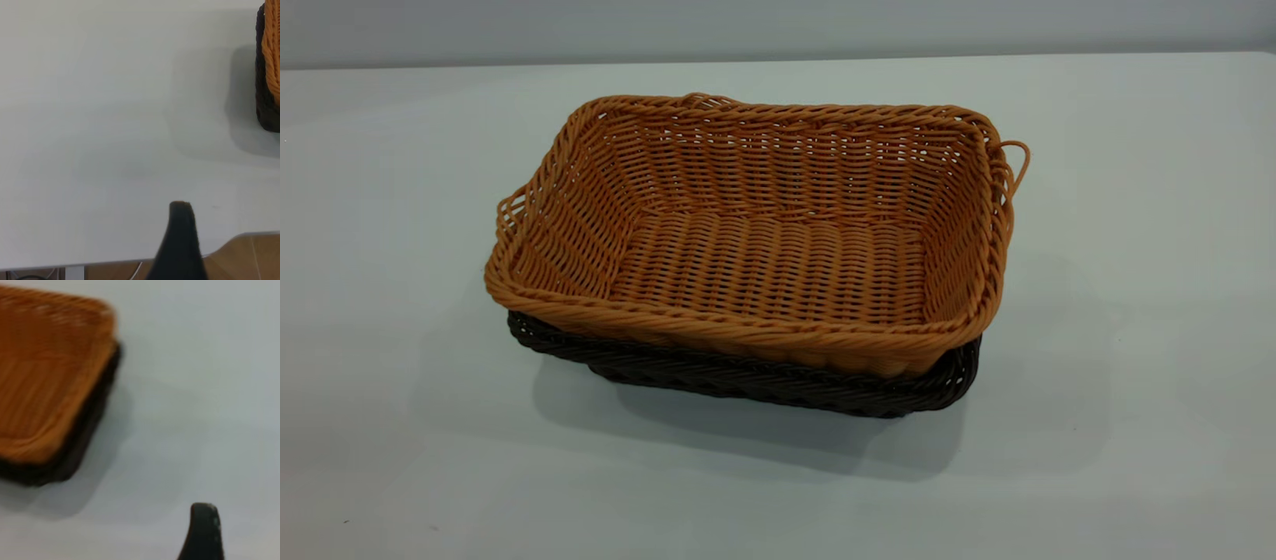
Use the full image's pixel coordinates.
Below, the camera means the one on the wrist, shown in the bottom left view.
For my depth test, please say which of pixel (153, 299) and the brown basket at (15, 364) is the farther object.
Pixel (153, 299) is further away.
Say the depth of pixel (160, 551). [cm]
I'd estimate 46.6 cm.
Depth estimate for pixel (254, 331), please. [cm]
Looks like 63.4 cm.
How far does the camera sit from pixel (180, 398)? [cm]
Somewhere near 57.6 cm.
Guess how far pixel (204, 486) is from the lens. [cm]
It's about 50.3 cm away.
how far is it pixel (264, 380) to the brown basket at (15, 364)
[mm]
Roughly 336 mm in a straight line.
